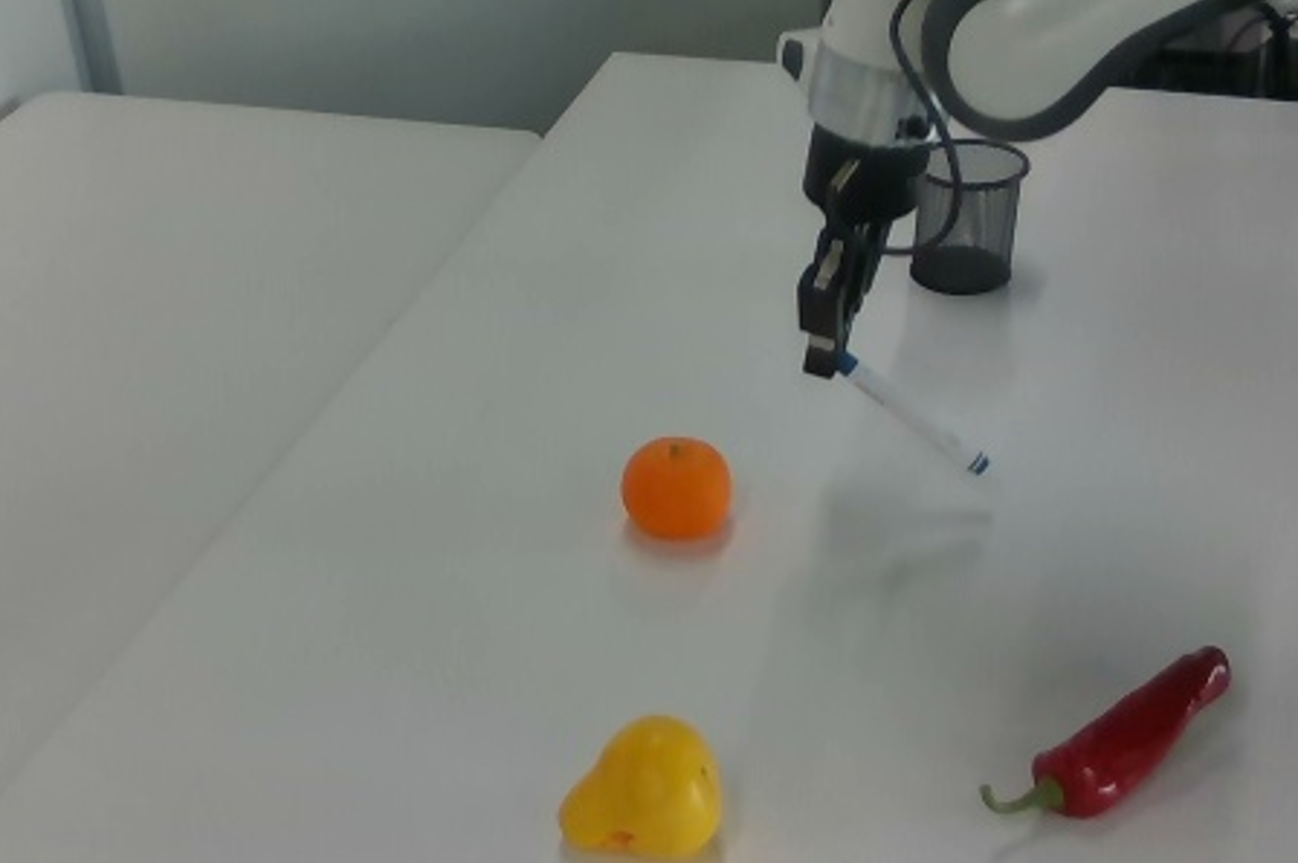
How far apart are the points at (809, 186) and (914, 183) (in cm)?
6.4
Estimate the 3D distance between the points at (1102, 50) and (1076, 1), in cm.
2.9
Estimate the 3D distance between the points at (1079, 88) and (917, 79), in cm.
13.9
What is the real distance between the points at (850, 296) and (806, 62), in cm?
15.4
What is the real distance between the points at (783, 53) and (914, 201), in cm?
12.8
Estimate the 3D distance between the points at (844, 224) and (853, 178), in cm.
3.2
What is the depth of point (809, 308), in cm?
112.9
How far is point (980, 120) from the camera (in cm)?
94.3
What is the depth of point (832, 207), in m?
1.10
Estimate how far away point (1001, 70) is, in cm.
91.4
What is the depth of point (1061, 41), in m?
0.90
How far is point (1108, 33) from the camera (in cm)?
89.4
